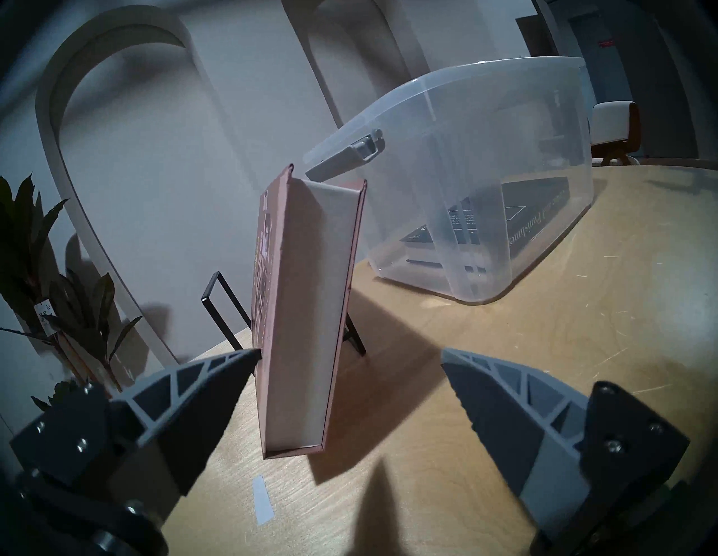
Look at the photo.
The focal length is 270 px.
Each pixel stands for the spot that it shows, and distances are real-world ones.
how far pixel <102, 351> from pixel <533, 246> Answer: roughly 1369 mm
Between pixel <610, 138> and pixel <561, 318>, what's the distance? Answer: Roughly 2533 mm.
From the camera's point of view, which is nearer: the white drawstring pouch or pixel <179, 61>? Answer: I can't spot any white drawstring pouch.
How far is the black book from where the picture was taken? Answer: I'd say 292 mm.
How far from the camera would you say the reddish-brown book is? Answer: It's 146 mm away.
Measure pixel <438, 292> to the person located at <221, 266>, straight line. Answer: There isn't a person in this view.
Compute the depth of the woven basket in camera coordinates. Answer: I can't spot any woven basket.
